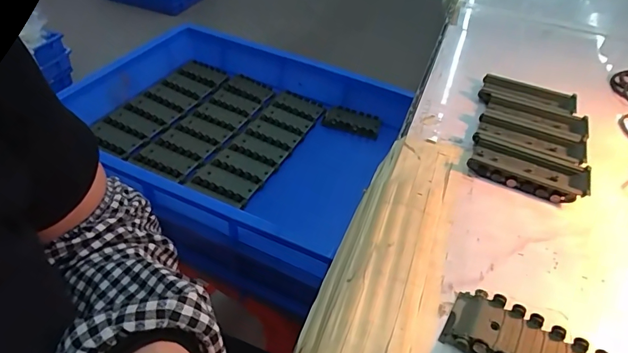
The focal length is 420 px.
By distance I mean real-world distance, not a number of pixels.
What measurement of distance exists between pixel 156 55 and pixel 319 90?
29.3cm

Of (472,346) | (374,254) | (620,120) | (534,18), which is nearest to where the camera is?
(472,346)

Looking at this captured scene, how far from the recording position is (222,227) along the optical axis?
52.0 centimetres

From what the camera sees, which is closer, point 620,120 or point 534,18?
point 620,120

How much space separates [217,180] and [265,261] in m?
0.147

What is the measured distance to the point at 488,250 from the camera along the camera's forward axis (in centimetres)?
33.0

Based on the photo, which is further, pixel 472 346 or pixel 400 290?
pixel 400 290

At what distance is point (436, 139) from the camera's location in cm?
42.9

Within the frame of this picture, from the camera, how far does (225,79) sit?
0.781 m

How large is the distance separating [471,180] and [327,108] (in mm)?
402

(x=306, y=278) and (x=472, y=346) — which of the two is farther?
(x=306, y=278)

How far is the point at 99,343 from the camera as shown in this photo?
21.2 centimetres

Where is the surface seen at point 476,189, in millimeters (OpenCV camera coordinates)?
(147, 12, 383)

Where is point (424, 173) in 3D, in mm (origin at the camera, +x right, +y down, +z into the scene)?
(100, -3, 387)

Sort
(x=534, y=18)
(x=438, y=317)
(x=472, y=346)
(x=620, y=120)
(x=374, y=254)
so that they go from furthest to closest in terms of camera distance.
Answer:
(x=534, y=18) → (x=620, y=120) → (x=374, y=254) → (x=438, y=317) → (x=472, y=346)

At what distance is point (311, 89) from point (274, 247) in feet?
1.130

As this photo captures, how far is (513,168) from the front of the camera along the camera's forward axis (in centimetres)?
38.4

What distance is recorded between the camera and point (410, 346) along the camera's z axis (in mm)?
260

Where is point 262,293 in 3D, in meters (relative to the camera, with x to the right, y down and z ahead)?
(-0.067, 0.151, 0.544)

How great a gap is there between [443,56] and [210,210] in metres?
0.363

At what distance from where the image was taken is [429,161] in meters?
0.403

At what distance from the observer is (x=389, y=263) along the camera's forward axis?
0.999ft

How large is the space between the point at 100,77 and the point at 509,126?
611 mm
